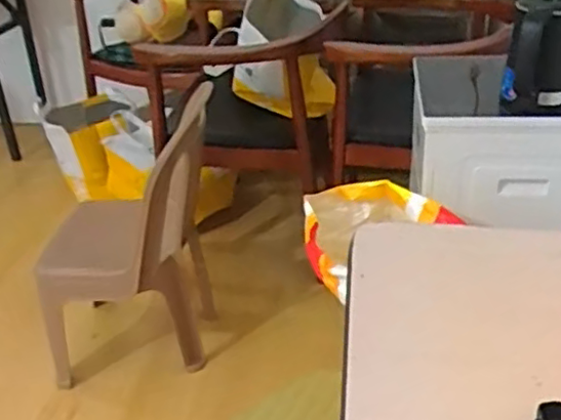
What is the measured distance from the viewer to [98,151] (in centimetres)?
221.3

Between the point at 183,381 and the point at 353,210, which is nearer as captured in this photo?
the point at 353,210

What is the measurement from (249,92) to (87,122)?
76.0 centimetres

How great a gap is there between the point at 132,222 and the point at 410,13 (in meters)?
1.073

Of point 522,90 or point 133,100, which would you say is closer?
point 522,90

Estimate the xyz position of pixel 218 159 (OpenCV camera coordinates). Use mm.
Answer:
(-163, -135, 1770)

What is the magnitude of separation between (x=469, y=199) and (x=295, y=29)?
904 mm

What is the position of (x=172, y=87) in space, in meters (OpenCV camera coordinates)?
(-0.391, -0.446, 2.431)

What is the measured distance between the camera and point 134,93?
7.933 feet

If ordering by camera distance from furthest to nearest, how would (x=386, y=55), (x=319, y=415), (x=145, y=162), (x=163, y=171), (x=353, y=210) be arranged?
(x=145, y=162) → (x=386, y=55) → (x=163, y=171) → (x=353, y=210) → (x=319, y=415)

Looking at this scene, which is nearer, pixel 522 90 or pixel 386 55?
pixel 522 90

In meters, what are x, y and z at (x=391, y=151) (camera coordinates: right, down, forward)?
(0.278, -0.148, 1.662)

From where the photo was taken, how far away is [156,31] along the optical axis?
92.55 inches

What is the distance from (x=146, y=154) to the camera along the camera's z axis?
83.06 inches

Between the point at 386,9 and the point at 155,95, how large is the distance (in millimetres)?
846

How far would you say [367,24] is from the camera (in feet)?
7.066

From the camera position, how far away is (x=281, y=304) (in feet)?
5.965

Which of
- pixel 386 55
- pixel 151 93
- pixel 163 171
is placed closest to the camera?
pixel 163 171

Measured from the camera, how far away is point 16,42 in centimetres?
265.5

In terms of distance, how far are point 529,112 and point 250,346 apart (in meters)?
0.931

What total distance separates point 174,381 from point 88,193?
0.899m

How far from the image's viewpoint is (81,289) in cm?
146.3

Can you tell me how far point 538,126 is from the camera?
1096mm
